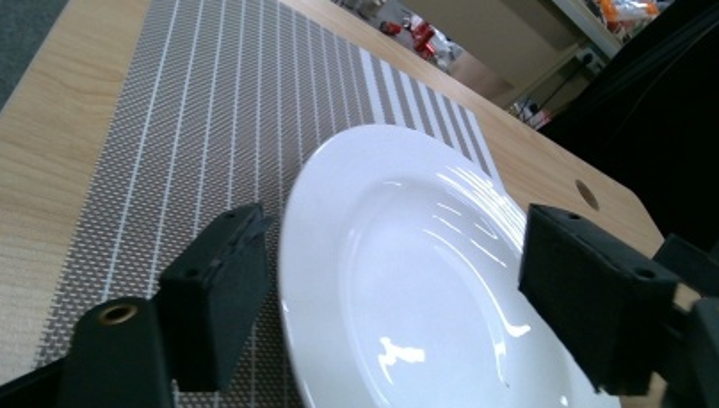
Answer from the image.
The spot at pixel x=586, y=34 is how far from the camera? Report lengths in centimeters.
About 164.9 centimeters.
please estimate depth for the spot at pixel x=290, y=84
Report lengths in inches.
About 9.6 inches.
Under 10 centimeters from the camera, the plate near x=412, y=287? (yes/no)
No.
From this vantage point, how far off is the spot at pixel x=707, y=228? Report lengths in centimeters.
About 122.3 centimeters.
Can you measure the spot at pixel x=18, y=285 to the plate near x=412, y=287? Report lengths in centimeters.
About 16.4 centimeters.
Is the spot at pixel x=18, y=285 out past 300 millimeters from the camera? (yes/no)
No.
